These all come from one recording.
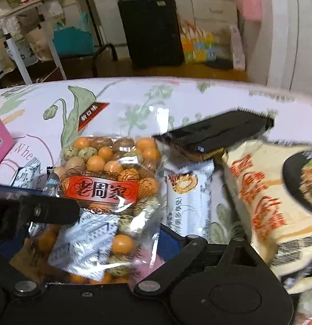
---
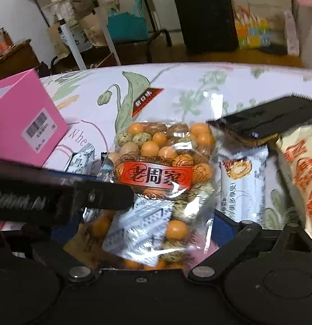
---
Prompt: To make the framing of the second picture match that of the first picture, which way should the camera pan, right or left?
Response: right

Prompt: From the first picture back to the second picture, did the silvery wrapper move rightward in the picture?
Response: yes

